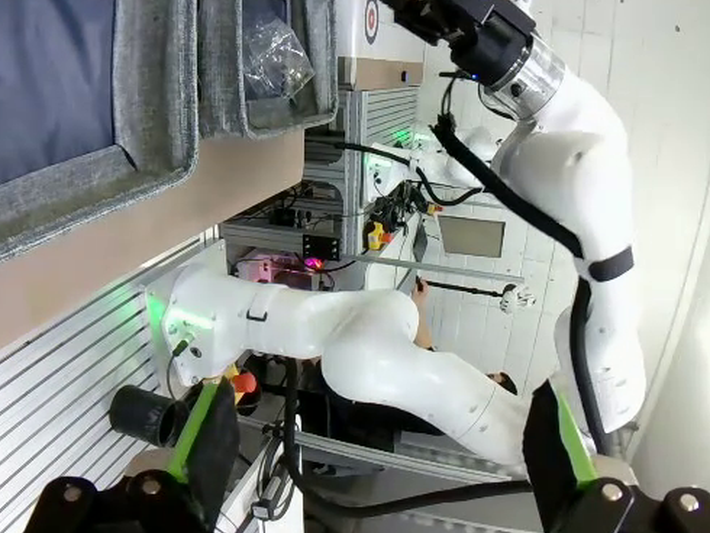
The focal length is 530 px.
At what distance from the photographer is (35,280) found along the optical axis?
40.4 centimetres

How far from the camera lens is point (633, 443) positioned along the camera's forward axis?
342.9 cm

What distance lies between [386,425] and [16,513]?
2.155 m

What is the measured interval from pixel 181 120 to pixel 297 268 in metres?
2.046

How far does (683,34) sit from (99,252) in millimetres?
3365

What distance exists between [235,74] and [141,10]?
133mm

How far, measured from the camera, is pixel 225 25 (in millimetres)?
524

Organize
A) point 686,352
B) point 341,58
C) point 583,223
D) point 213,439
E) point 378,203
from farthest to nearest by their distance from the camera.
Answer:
point 686,352, point 378,203, point 341,58, point 583,223, point 213,439

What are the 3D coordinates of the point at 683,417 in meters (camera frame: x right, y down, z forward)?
(2.024, 0.934, 2.721)

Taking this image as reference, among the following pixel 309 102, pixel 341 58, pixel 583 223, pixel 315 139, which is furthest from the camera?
pixel 315 139

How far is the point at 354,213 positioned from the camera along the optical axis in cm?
187.7

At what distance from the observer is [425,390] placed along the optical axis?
709 mm

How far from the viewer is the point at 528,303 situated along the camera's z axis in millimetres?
3161

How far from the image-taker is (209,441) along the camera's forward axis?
0.117m

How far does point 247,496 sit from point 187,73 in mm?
847

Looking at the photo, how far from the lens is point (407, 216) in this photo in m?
2.302

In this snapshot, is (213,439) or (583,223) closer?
(213,439)

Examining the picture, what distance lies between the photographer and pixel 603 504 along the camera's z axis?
0.088 m

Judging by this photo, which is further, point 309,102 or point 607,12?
point 607,12

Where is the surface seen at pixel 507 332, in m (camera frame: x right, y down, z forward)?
(1.075, 0.464, 3.588)

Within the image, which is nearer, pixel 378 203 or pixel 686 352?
pixel 378 203

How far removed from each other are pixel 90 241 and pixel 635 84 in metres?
3.215

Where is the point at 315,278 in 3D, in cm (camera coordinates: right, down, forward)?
(-18.5, 5.7, 245.0)
